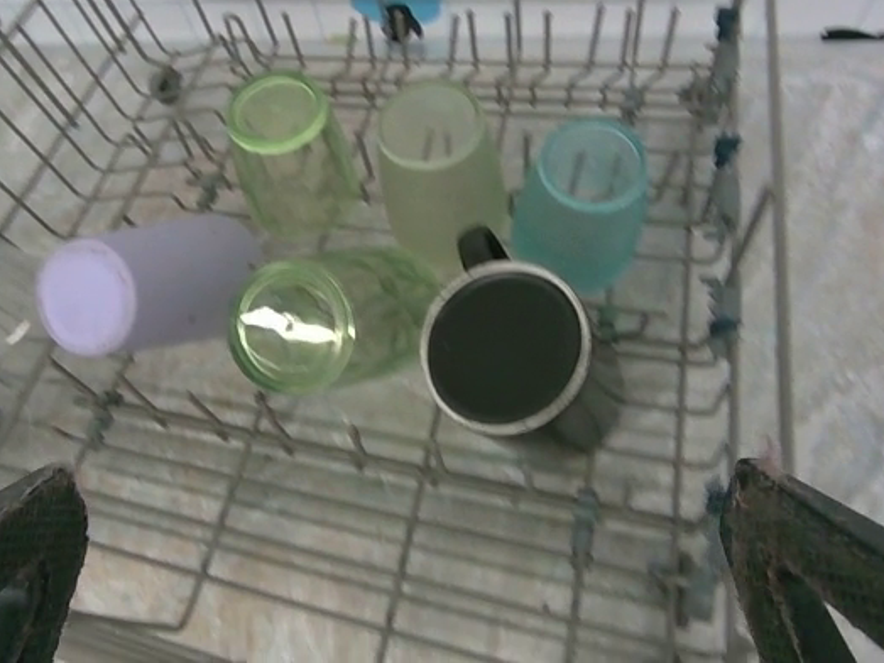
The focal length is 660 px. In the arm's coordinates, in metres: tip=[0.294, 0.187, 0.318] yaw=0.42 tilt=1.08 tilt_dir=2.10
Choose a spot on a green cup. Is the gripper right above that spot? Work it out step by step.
Green cup: pixel (327, 320)
Where the gripper would land: (518, 659)
Offset right in the picture ~ -0.065 m
Offset up in the picture ~ 0.122 m
Picture right, in the arm's axes = (cos(yaw), sin(yaw)) = (cos(0.42), sin(0.42)) = (0.913, 0.408)
Picture up, in the arm's axes = (-sin(yaw), cos(yaw)) = (-0.408, 0.913)
Move = offset right * picture right + offset up * picture up = -0.065 * (0.913, 0.408) + 0.122 * (-0.408, 0.913) = (-0.109, 0.085) m
Goal = tip + move = (0.294, 0.187) + (-0.109, 0.085) = (0.185, 0.272) m
Distance to move = sqrt((-0.109)**2 + 0.085**2) = 0.138 m
Lined up (within 0.02 m)? 0.138 >= 0.02, so no
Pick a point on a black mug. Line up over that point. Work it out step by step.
Black mug: pixel (514, 359)
Where the gripper would land: (518, 659)
Offset right in the picture ~ 0.016 m
Offset up in the picture ~ 0.108 m
Picture right, in the arm's axes = (cos(yaw), sin(yaw)) = (cos(0.42), sin(0.42)) = (0.913, 0.408)
Picture up, in the arm's axes = (-sin(yaw), cos(yaw)) = (-0.408, 0.913)
Move = offset right * picture right + offset up * picture up = 0.016 * (0.913, 0.408) + 0.108 * (-0.408, 0.913) = (-0.029, 0.105) m
Goal = tip + move = (0.294, 0.187) + (-0.029, 0.105) = (0.265, 0.292) m
Distance to move = sqrt((-0.029)**2 + 0.105**2) = 0.109 m
Lined up already (within 0.02 m)? 0.109 >= 0.02, so no
